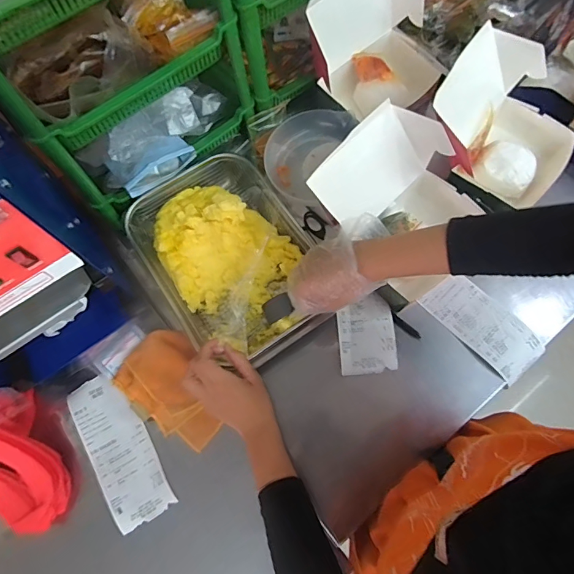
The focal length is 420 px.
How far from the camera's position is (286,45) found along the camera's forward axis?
729 mm

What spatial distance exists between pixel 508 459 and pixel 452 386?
10.84 inches

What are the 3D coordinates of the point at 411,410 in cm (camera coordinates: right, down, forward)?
(17.1, 17.1, 57.5)

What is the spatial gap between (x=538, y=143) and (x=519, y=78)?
4.20 inches

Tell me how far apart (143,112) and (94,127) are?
0.08m

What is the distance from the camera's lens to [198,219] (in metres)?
0.59

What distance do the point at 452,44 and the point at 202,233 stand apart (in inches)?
22.13

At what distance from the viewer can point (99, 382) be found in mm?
588

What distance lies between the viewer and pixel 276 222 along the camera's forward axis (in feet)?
2.06

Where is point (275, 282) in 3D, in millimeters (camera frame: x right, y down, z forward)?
(-17, -7, 618)

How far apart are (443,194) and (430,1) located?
0.41m

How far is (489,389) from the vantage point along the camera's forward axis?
583 mm

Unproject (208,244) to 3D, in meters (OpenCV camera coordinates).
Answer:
(-0.114, -0.061, 0.605)

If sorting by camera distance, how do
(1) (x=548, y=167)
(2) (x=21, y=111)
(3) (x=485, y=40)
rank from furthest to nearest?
(1) (x=548, y=167), (3) (x=485, y=40), (2) (x=21, y=111)

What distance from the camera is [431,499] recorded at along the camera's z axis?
1.298 ft

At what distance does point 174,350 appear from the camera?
579 mm

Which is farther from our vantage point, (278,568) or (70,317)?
(70,317)

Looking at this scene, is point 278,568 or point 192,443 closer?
point 278,568

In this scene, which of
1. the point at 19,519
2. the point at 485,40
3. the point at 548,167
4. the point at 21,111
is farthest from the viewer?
the point at 548,167

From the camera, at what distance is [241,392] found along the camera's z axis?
507 millimetres

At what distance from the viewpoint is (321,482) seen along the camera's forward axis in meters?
0.57

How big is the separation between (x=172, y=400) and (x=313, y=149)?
431 millimetres
